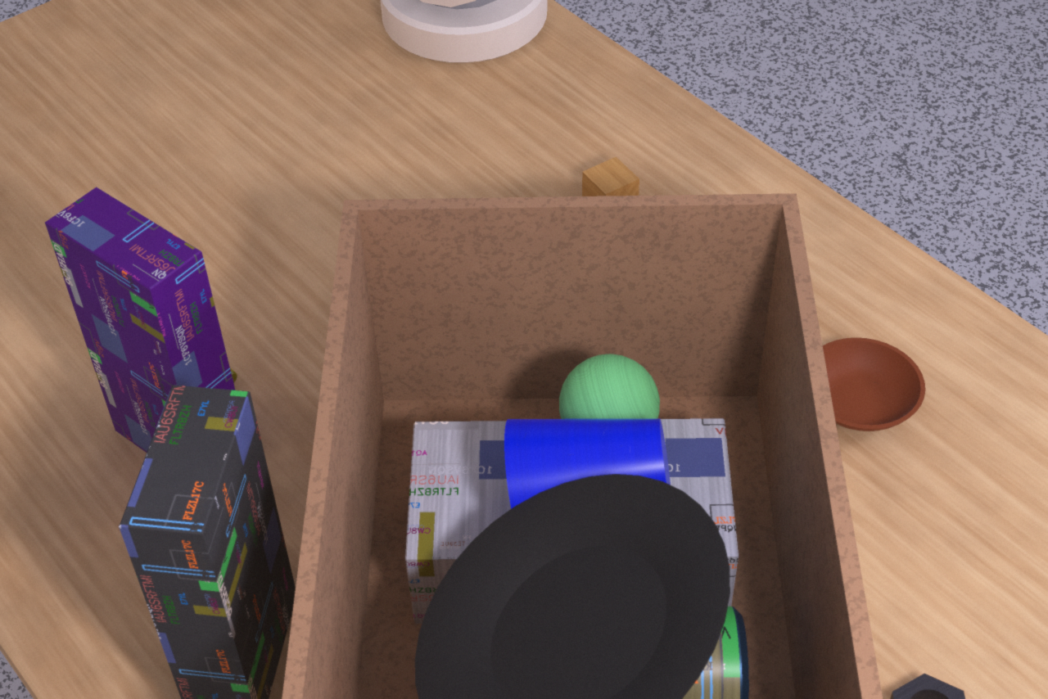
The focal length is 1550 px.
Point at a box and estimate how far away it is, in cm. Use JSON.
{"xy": [211, 546], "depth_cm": 73.7}
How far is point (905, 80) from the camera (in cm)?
224.3
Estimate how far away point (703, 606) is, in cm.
70.9
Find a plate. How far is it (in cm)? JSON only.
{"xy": [580, 598], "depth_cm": 75.7}
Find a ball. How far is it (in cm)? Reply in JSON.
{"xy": [609, 390], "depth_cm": 85.0}
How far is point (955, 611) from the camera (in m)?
0.90
